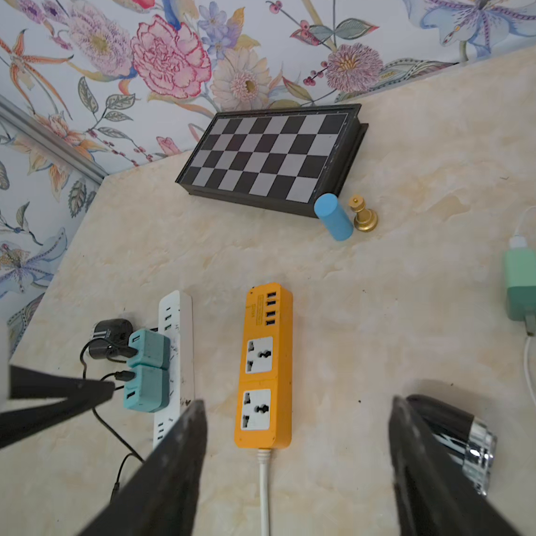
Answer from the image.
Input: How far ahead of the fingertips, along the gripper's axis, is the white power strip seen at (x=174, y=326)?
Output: 27.8 cm forward.
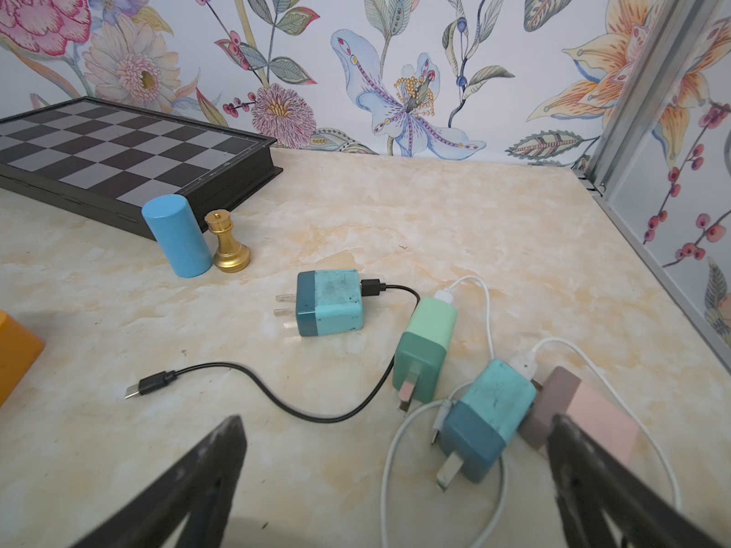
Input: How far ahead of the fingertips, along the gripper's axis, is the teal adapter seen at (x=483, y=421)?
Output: 3.5 cm forward.
